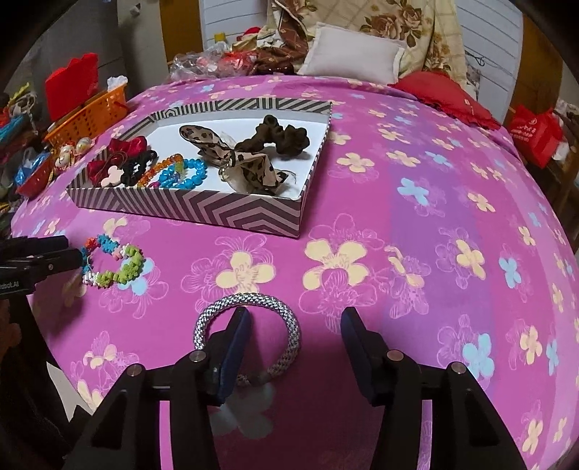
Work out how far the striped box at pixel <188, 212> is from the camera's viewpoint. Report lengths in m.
approximately 0.159 m
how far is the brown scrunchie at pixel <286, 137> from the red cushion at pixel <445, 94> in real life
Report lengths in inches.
approximately 26.6 in
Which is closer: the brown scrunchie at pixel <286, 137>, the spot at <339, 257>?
the spot at <339, 257>
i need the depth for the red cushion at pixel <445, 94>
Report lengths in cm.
approximately 43.1 cm
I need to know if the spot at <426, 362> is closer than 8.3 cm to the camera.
no
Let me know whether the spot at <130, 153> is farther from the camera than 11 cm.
yes
